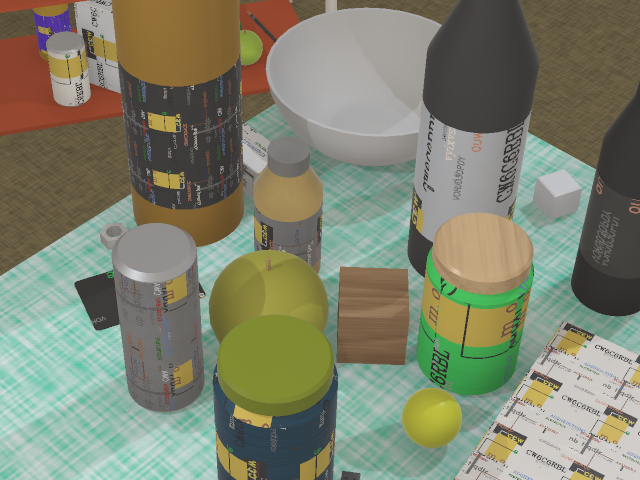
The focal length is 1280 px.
> Is the nut at 110,232 nearer to the point the photo was taken from than the ball at 431,417? (Y/N)
N
> Out of the jar at 474,303 and the bowl at 354,82, which one is the farther away?
I'd go with the bowl.
> I'd like the distance from the camera to the spot at 435,383. (in inches) Round it.
It's about 35 in away.
> How much greater is the camera distance to the spot at 246,108 than to the spot at 259,239? (in inches) Round it.
Around 54 in, I think.
